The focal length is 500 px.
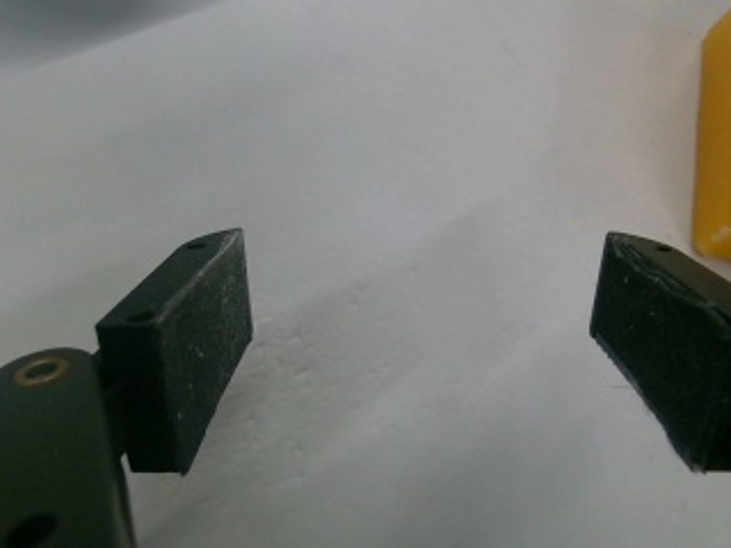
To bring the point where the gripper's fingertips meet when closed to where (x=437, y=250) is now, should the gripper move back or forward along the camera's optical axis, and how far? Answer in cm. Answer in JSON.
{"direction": "forward", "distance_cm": 3.2}

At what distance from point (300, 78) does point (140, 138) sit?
5.1 cm

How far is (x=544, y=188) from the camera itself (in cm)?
15.7

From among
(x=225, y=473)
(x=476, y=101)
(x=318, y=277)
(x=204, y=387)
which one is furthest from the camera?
(x=476, y=101)

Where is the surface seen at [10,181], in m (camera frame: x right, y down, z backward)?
(-0.093, -0.024, -0.134)

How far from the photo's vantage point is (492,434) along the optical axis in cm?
12.6

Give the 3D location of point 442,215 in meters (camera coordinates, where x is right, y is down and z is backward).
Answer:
(0.023, -0.017, -0.147)

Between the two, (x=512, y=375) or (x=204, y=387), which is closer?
(x=204, y=387)

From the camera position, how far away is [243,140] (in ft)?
0.485

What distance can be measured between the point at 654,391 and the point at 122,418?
0.285ft

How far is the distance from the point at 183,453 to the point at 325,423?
4.8 cm

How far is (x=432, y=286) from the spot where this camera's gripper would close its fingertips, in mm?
28

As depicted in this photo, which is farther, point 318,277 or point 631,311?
point 318,277

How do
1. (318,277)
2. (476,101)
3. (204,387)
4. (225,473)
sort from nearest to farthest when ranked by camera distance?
(204,387) → (225,473) → (318,277) → (476,101)

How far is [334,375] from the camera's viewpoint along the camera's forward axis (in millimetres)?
126

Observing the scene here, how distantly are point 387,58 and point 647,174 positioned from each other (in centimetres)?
9.8

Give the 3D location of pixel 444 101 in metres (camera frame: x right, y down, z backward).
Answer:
(0.026, -0.057, -0.163)

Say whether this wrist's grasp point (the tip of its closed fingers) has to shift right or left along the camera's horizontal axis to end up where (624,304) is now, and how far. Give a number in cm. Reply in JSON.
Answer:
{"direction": "right", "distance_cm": 3.4}

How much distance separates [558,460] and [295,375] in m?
0.071

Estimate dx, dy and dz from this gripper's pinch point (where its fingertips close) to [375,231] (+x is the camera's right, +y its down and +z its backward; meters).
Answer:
(-0.013, -0.014, -0.032)

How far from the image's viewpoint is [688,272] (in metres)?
0.083

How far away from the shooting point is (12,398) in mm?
66

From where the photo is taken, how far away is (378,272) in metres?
0.138

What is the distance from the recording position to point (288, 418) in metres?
0.121

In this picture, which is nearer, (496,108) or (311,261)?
(311,261)

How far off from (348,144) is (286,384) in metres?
0.074

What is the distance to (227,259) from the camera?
0.314ft
